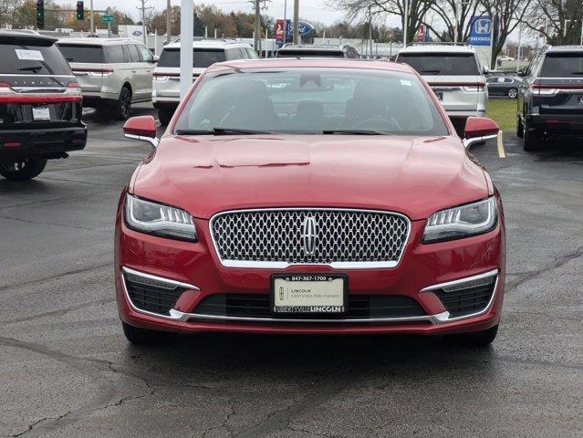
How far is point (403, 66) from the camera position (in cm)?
709

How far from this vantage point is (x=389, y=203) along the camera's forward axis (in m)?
4.67

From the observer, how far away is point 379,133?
19.8 ft

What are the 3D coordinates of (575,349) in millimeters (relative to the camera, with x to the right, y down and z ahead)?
(1508, 691, 5434)

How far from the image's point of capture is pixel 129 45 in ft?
86.3

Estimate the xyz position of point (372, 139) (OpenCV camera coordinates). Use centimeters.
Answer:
(46, -45, 578)

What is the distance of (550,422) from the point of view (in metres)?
4.28

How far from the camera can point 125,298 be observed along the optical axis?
4930mm

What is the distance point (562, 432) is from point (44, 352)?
264 cm

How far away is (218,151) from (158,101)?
58.1 ft

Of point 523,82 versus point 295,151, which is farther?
point 523,82

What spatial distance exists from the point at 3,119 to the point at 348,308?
7.89 meters

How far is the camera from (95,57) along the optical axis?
80.7 feet

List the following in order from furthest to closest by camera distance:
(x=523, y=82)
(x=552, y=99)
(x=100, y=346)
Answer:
(x=523, y=82), (x=552, y=99), (x=100, y=346)

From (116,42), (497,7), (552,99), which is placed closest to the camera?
(552,99)

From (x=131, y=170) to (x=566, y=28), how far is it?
216 feet

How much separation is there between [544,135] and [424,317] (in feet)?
47.5

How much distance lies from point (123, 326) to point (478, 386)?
185cm

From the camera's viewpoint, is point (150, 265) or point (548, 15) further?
point (548, 15)

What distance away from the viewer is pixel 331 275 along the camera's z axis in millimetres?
4562

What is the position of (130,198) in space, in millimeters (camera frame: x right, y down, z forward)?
(-793, -101, 5020)

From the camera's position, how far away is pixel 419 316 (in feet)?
15.4

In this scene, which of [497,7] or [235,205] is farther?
[497,7]
